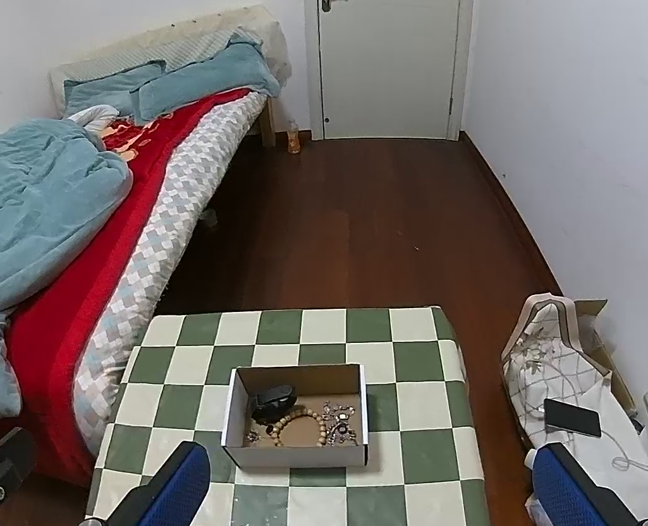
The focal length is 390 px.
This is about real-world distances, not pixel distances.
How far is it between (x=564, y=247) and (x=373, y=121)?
1577mm

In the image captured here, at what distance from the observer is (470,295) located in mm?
1320

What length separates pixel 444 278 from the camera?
4.570 feet

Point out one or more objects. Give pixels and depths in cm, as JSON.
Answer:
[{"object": "phone", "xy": [573, 417], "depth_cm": 70.1}, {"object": "shallow cardboard box", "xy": [297, 454], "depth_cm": 43.3}]

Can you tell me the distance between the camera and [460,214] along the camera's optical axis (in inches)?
67.95

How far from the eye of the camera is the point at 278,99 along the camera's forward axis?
230.8cm

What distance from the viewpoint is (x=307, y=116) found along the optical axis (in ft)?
7.825

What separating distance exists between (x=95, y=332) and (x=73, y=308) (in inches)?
3.55

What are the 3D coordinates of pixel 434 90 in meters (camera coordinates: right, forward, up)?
(0.644, 2.215, 1.110)

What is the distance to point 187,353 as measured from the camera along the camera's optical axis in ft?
2.104

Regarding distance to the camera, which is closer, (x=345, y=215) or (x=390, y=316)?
(x=390, y=316)

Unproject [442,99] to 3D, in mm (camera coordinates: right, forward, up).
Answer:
(710, 2250, 1070)

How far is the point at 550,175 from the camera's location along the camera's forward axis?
1.260m

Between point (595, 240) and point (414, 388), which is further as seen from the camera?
point (595, 240)

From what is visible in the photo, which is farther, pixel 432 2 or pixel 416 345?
pixel 432 2

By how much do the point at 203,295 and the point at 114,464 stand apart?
965 millimetres

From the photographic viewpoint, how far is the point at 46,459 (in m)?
0.631

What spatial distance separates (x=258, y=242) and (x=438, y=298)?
781 mm
